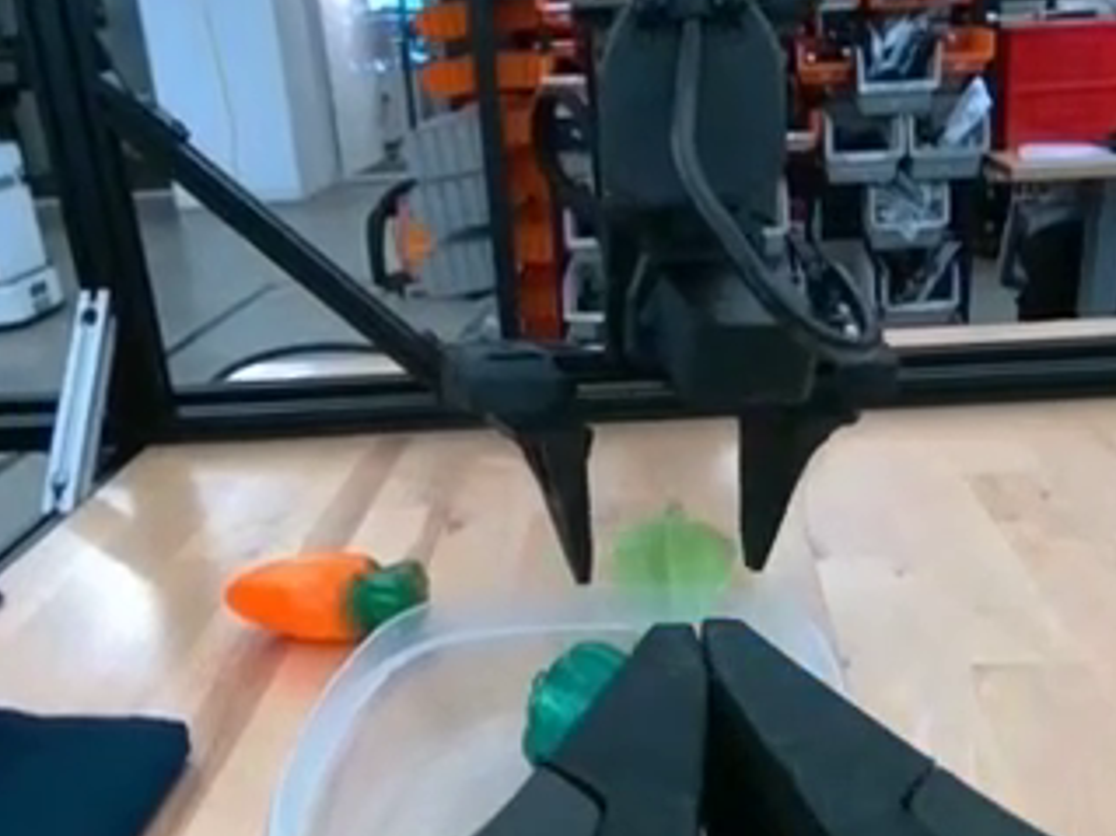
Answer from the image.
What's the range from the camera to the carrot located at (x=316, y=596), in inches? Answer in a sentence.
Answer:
The distance from the camera to the carrot located at (x=316, y=596) is 19.8 inches.
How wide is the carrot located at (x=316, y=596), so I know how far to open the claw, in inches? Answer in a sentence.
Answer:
The true width of the carrot located at (x=316, y=596) is 1.5 inches.
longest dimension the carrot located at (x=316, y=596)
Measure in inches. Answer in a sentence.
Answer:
Tip to tip, the carrot located at (x=316, y=596) measures about 3.7 inches.
